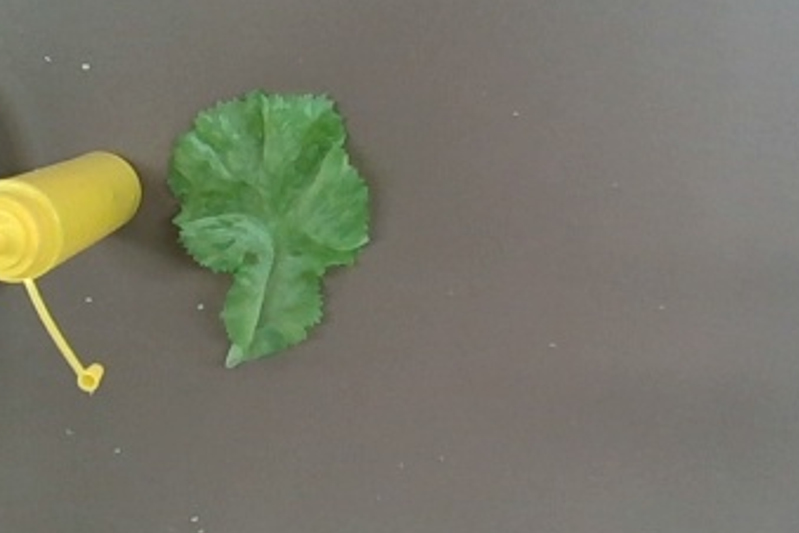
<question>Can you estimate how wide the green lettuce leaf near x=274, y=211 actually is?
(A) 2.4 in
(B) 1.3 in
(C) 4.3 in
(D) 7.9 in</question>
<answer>C</answer>
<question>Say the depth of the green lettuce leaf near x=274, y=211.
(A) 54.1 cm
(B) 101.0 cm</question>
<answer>A</answer>
